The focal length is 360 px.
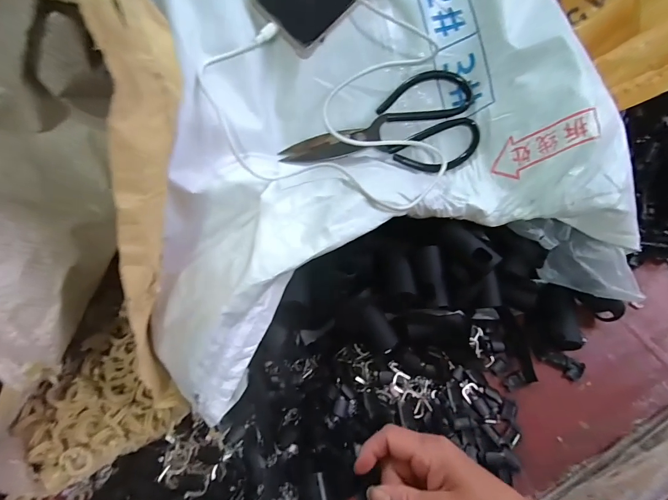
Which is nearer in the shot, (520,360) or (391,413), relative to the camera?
(391,413)

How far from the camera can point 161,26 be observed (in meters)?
0.275

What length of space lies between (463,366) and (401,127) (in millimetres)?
261

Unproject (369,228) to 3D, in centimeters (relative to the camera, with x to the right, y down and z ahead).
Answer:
(2.8, -1.7, 28.7)

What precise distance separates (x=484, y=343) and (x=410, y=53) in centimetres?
31.4

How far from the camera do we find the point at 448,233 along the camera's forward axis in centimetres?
36.5

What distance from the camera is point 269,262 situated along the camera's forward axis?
0.276m

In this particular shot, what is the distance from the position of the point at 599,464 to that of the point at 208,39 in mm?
524

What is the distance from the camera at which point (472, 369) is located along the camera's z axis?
37.7cm

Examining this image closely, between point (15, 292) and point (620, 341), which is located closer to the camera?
point (15, 292)

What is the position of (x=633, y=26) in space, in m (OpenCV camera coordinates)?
(0.329, -0.247, 0.400)

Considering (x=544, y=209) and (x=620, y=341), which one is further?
(x=620, y=341)

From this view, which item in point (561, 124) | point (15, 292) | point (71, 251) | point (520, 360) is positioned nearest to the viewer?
point (15, 292)

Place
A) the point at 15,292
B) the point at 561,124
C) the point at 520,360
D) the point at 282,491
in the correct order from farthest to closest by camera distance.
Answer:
1. the point at 520,360
2. the point at 561,124
3. the point at 282,491
4. the point at 15,292

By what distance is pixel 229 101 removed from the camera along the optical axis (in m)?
0.342

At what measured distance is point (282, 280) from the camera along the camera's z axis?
1.044 ft

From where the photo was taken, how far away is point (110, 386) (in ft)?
1.105

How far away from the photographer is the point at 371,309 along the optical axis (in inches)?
13.91

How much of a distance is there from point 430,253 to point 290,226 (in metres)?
0.152

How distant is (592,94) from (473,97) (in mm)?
106

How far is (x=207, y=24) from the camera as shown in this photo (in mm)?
329

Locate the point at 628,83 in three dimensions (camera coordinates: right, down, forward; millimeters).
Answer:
(302, -170, 372)

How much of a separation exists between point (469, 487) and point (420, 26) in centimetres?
40.1
